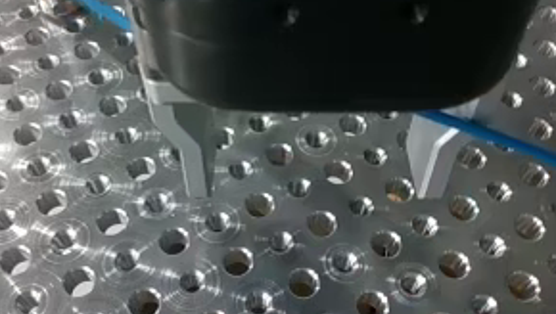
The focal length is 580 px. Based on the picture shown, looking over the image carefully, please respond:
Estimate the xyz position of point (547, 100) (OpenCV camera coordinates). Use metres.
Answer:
(0.096, -0.020, 0.210)

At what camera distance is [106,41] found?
0.217 metres

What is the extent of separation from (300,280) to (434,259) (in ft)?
0.132

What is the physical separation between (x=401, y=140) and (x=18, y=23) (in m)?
0.149

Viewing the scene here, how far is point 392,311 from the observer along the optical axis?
0.540ft

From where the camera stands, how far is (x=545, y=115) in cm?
20.6

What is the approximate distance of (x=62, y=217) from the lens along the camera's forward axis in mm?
177

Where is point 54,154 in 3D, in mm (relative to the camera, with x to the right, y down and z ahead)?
(-73, -1, 189)

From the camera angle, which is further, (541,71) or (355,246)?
(541,71)

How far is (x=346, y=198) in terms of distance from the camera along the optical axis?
0.184 m

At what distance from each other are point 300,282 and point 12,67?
5.05 inches

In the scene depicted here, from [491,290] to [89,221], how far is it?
0.396 ft

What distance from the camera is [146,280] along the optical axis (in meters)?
0.167

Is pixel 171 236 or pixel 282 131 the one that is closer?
pixel 171 236

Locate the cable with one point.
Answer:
[549,156]

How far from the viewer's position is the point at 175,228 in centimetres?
17.6

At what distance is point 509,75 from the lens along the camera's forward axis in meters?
0.216

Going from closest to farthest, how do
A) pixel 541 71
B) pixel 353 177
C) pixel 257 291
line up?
1. pixel 257 291
2. pixel 353 177
3. pixel 541 71
